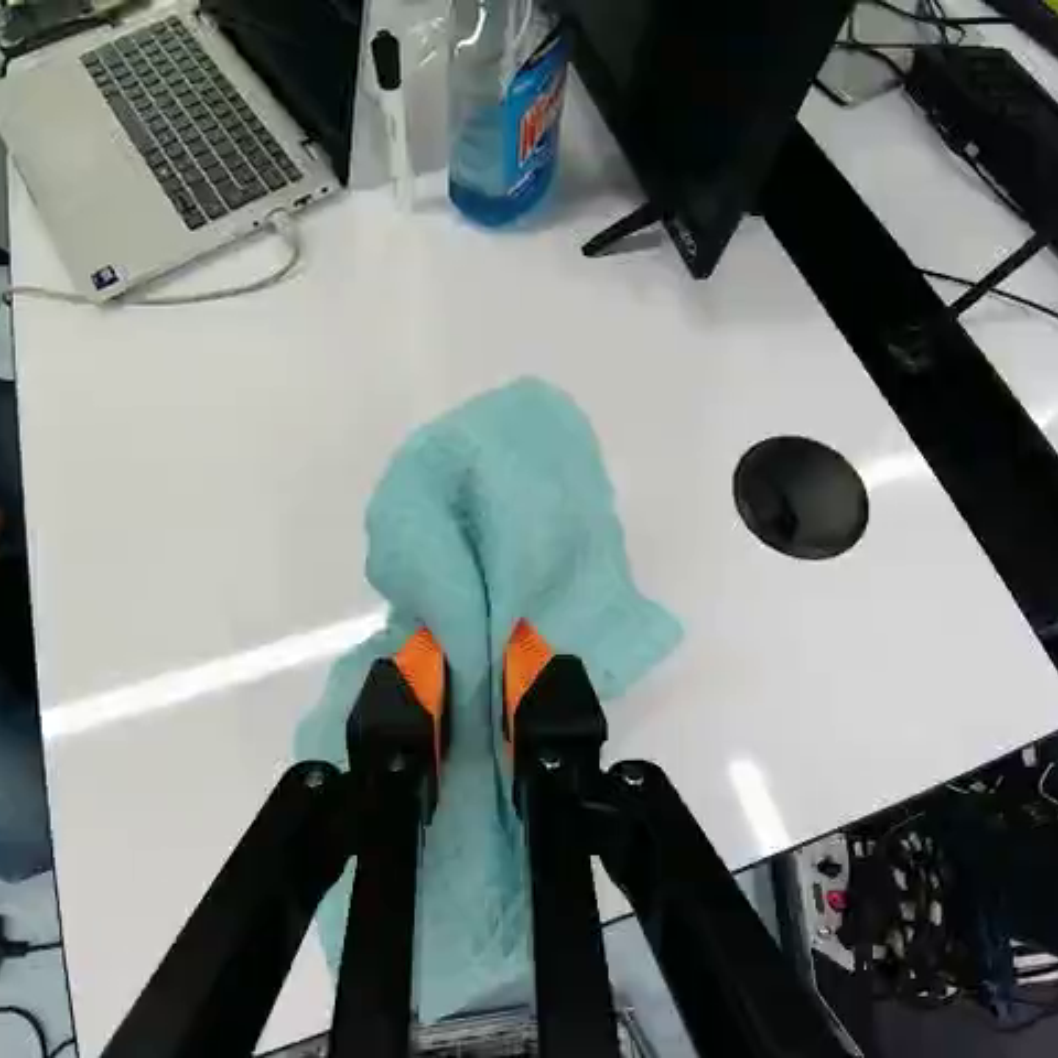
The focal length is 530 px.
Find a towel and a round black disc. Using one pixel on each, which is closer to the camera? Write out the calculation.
Towel: at (503, 497), depth ≈ 16.2 cm
Round black disc: at (799, 497), depth ≈ 35.1 cm
Comparison: 16.2 < 35.1
Answer: towel
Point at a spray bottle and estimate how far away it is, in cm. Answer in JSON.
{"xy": [508, 133], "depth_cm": 36.0}
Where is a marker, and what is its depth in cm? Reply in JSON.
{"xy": [391, 111], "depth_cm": 36.2}
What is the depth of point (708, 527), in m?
0.35
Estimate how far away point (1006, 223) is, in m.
0.42
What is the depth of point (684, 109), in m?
0.32
